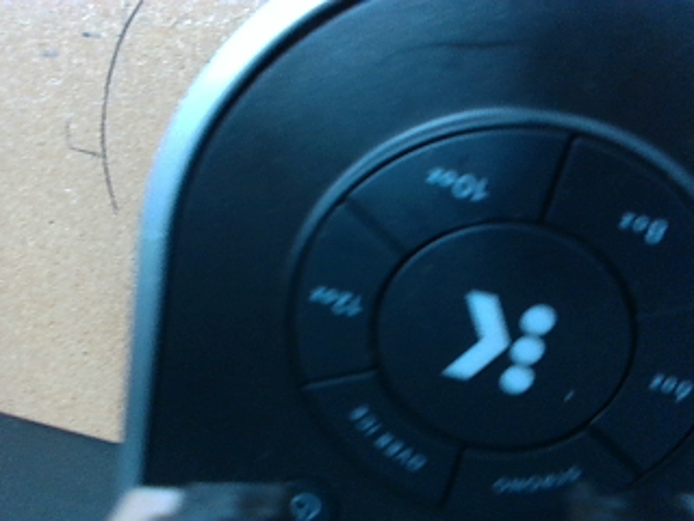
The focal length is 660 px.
Depth estimate for the spot at pixel (x=521, y=487), please. Answer in cm. Answer in JSON.

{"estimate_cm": 11.2}

Please identify which of the spot at pixel (x=530, y=159) and the spot at pixel (x=157, y=326) is nearest the camera. Answer in JSON.

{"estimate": "spot at pixel (x=530, y=159)"}

When you look at this picture and think about how far things are from the camera, which would you say is nearer, the spot at pixel (x=196, y=352) or the spot at pixel (x=124, y=66)? Answer in JSON.

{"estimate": "spot at pixel (x=196, y=352)"}

Is the gap between the camera and the spot at pixel (x=543, y=478) smaller than 6.7 centimeters? Answer in JSON.

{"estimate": false}

In this picture, how far from the camera is the spot at pixel (x=556, y=257) in cm? Answer in JSON.

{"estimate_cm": 9.7}

